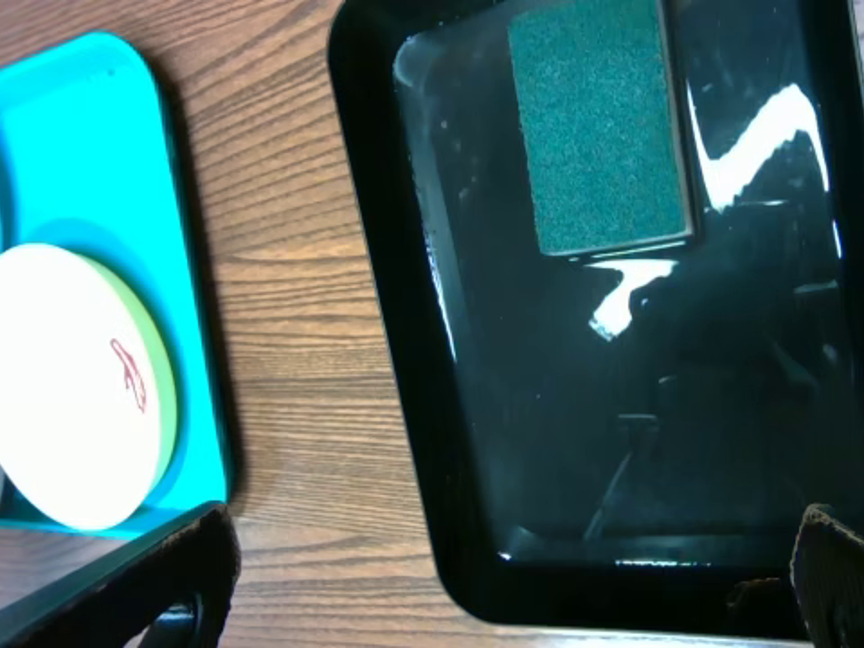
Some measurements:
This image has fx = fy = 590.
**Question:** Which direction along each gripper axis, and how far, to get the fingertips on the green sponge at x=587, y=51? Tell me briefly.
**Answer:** Estimate: 26 mm to the right, 73 mm up and 160 mm forward.

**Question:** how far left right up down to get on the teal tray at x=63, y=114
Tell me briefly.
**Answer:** Adjust 284 mm to the left and 39 mm up.

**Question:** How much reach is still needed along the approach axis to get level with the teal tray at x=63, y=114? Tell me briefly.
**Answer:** Looks like 310 mm.

